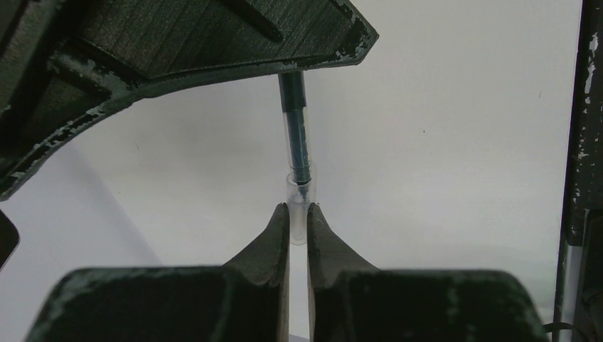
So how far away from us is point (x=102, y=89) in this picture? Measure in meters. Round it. Depth: 0.08 m.
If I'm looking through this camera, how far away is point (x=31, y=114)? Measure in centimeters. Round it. I'd say 7 cm.
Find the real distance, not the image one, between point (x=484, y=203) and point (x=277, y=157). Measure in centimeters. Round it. My estimate is 22 cm.
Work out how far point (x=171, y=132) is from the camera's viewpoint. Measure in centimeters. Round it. That's 42 cm.
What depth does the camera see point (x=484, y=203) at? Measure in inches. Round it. It's roughly 11 in from the lens.
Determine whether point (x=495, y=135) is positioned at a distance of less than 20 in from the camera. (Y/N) Y
